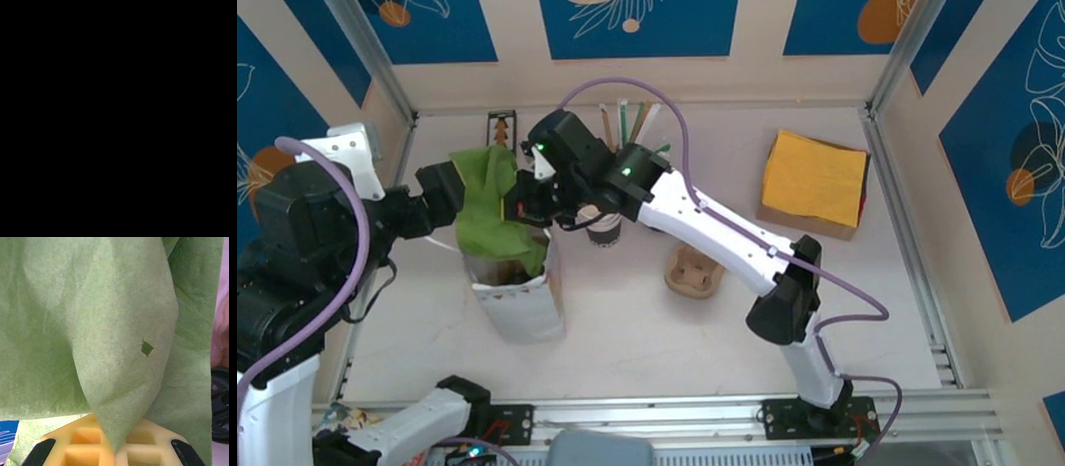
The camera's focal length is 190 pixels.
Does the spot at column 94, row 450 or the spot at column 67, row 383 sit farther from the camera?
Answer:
That would be the spot at column 67, row 383.
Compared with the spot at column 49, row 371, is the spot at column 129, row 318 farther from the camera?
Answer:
No
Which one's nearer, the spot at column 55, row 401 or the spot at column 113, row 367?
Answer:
The spot at column 113, row 367 is closest.
